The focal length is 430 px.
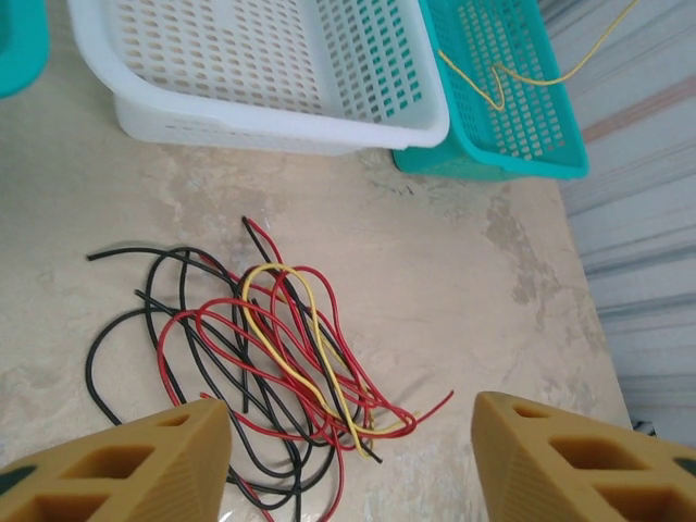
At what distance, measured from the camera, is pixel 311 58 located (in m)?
0.412

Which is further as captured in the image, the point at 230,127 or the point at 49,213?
the point at 49,213

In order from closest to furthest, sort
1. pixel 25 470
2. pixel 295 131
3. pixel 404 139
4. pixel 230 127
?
pixel 25 470, pixel 230 127, pixel 295 131, pixel 404 139

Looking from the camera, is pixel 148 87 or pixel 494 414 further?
pixel 148 87

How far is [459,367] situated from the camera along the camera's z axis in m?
0.433

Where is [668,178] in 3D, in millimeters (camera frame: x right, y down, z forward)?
(489, -120, 631)

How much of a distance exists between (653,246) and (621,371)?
0.692ft

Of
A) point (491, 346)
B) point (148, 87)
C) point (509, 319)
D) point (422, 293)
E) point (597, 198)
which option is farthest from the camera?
point (597, 198)

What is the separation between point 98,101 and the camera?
0.286 metres

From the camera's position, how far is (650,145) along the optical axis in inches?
25.43

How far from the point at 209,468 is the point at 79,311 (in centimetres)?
21.1

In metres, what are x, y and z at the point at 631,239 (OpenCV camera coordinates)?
(0.461, -0.030, 0.672)

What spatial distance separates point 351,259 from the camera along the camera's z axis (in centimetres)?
38.5

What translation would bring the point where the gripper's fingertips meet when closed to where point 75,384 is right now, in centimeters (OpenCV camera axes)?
(-15.2, 3.7, 14.4)

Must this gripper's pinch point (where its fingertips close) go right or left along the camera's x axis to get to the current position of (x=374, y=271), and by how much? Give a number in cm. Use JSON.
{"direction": "right", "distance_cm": 2.8}

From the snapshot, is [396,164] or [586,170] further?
[586,170]

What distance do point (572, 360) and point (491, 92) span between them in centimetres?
38.2

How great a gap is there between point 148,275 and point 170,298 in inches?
0.80

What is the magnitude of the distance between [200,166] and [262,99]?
8.9 centimetres

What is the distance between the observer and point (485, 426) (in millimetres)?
86

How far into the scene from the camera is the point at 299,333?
315mm

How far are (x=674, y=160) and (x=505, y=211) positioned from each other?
0.295m

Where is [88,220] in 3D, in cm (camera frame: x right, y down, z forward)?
(-16.0, -2.4, 26.4)

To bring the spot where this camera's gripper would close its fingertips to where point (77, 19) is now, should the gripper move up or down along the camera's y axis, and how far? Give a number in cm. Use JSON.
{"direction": "up", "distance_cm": 14.0}

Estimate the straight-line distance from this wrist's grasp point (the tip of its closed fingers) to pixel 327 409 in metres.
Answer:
0.227

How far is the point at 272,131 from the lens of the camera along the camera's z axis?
9.36 inches

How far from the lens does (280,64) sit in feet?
1.263
